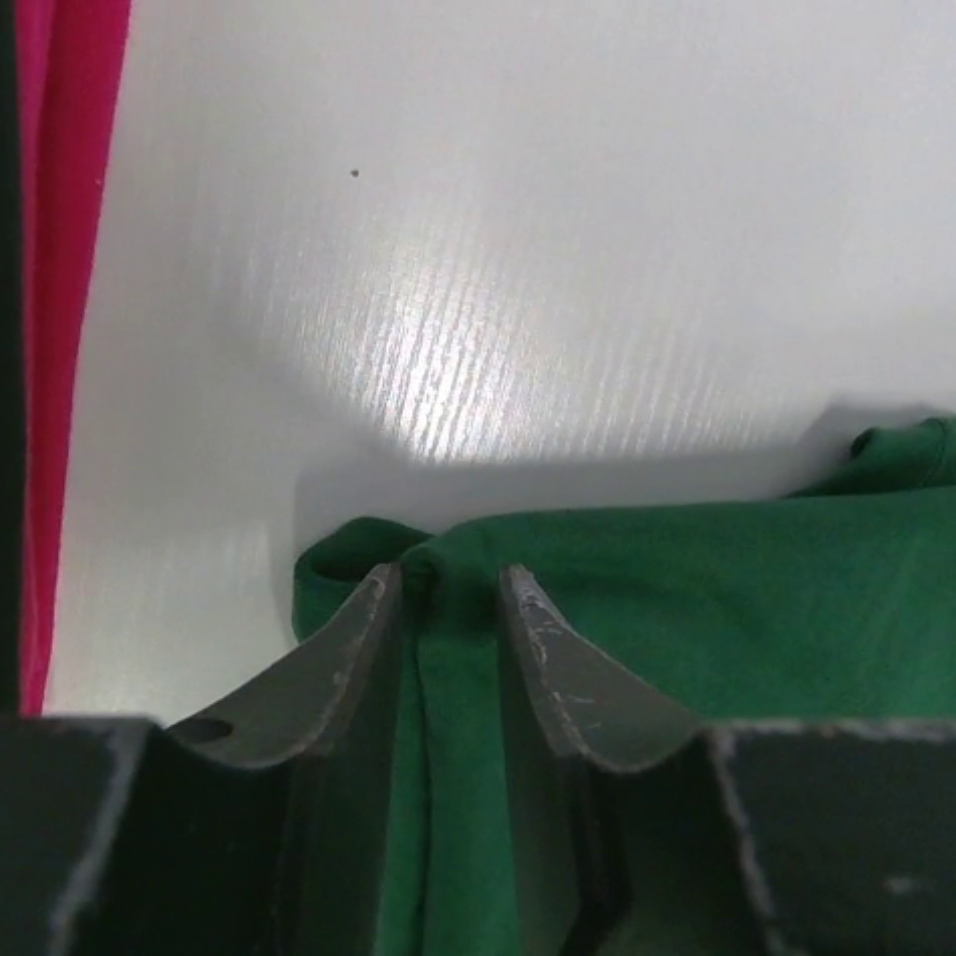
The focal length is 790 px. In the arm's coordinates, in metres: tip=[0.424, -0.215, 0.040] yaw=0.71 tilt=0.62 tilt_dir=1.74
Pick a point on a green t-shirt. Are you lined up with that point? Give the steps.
Green t-shirt: at (773, 624)
Where the gripper would land, going straight down: (439, 571)
Offset right in the picture ≈ 0.079 m
Offset up in the picture ≈ -0.026 m
Picture right, in the arm's axes = (cos(yaw), sin(yaw)) = (cos(0.71), sin(0.71)) = (0.758, 0.652)
Picture up, in the arm's axes = (-sin(yaw), cos(yaw)) = (-0.652, 0.758)
Move = offset right · picture right + offset up · picture up = 0.079 · (0.758, 0.652) + (-0.026) · (-0.652, 0.758) = (0.077, 0.032) m
New position = tip + move = (0.424, -0.215) + (0.077, 0.032) = (0.501, -0.183) m
Distance to move = √(0.077² + 0.032²) = 0.083 m
Lined up (within 0.02 m)? 0.083 ≥ 0.02, so no
